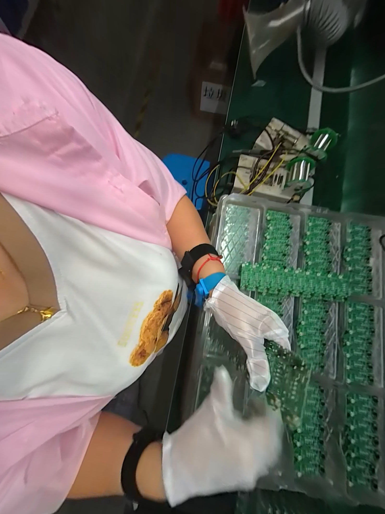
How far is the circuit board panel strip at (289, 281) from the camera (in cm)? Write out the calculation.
Edges: (240, 274), (351, 290)
Physical size ≈ 24.1 cm
Size in the image = √((351 − 240)² + (290 − 274)²) = 112 px
Focal length ≈ 190 px
Distance from the camera = focal length × physical size / size in the image = 190 × 24.1 / 112 = 40.9 cm
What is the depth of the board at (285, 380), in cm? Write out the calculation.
Edges: (290, 351), (291, 430)
Physical size ≈ 8.0 cm
Size in the image = √((291 − 290)² + (430 − 351)²) = 79 px
Distance from the camera = focal length × physical size / size in the image = 190 × 8.0 / 79 = 19.2 cm
